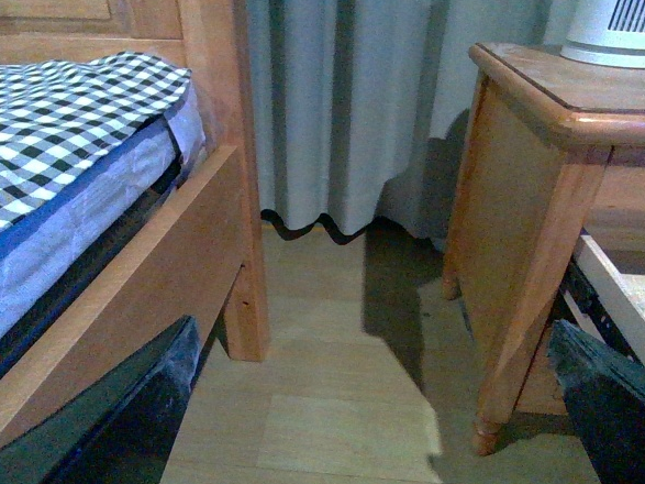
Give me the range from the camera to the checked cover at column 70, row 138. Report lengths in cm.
I'd estimate 30.8 centimeters.

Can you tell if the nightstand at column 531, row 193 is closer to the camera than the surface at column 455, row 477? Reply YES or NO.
YES

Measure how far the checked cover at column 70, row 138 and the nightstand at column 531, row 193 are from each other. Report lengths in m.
0.416 meters or so.

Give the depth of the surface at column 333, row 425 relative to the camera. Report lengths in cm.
65.0 centimeters, roughly.

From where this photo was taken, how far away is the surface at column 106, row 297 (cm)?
Approximately 29.0 centimeters.

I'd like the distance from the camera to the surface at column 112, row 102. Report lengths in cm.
The depth is 37.6 centimeters.

